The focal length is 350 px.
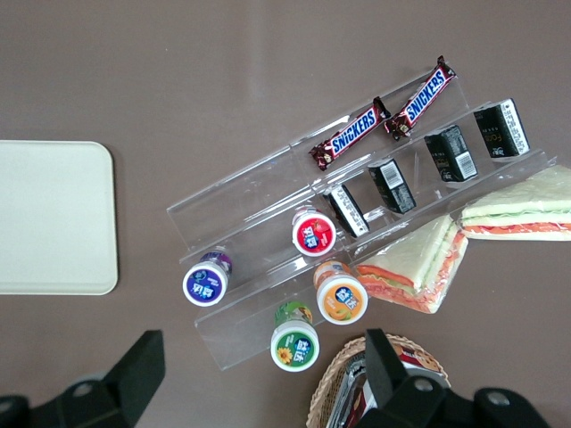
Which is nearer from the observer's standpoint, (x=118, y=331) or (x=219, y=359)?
(x=219, y=359)

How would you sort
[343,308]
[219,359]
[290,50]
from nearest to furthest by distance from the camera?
[343,308] → [219,359] → [290,50]

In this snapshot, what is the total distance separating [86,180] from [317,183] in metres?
0.40

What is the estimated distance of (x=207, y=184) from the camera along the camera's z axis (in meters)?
0.59

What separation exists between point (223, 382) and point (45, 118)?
559 millimetres

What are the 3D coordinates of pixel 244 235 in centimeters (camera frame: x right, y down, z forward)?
(-7.8, 3.7, 60.1)

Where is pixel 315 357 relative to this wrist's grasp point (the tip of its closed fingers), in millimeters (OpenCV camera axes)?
(39, 108, 233)

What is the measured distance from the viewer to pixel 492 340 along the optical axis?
630mm

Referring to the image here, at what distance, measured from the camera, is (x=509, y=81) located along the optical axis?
0.57 metres

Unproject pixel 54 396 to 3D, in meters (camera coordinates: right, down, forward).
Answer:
(-0.435, 0.338, 0.631)

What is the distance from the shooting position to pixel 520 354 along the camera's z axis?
634 millimetres

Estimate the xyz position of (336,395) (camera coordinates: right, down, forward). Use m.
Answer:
(0.080, 0.308, 0.580)

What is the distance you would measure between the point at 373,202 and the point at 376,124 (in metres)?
0.13

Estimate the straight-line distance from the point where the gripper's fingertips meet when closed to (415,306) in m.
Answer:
0.27

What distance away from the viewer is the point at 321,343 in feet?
2.06

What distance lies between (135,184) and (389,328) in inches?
20.45

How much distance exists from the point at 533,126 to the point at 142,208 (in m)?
0.69

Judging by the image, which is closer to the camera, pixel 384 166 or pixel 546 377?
pixel 384 166

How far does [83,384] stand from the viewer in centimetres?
9.6

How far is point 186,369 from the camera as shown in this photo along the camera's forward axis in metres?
0.63

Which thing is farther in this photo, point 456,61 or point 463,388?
point 463,388

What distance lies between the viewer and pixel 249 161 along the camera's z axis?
586 mm

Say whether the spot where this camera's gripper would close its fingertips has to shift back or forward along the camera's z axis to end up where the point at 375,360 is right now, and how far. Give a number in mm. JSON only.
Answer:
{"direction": "back", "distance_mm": 35}

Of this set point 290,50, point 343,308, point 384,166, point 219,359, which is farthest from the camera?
point 290,50

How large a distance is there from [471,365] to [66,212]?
0.78 m

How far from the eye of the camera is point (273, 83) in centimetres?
57.0

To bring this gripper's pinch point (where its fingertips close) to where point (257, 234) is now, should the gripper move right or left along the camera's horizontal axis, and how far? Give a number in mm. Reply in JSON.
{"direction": "left", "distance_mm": 46}
